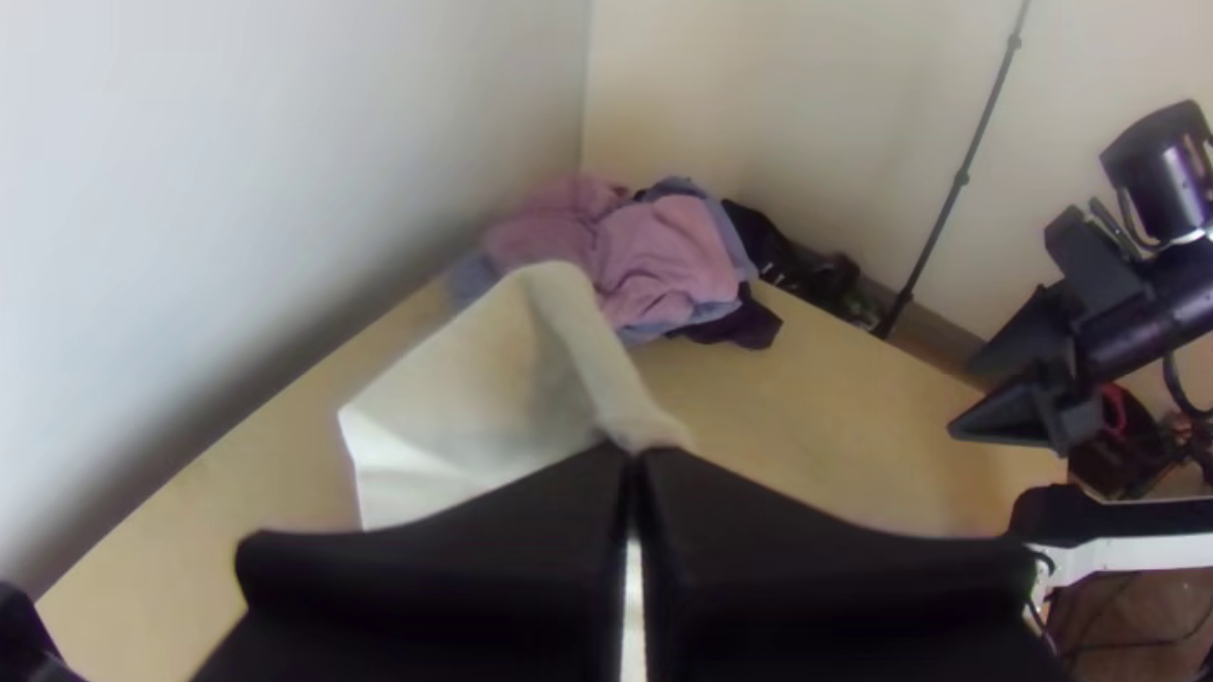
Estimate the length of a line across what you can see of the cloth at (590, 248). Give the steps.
Actual span ≈ 25.3 cm
Endpoints: (493, 229), (737, 278)
Apparent span = √((737 - 493)² + (278 - 229)²) = 249 px
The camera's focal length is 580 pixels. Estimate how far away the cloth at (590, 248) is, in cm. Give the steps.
Depth = focal length · actual span / apparent span = 580 · 25.3 / 249 = 58.9 cm
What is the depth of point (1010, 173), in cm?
146.2
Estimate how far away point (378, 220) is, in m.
0.764
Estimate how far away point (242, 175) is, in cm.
54.1
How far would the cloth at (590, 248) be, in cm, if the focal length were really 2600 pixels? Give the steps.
Depth = focal length · actual span / apparent span = 2600 · 25.3 / 249 = 264.2 cm
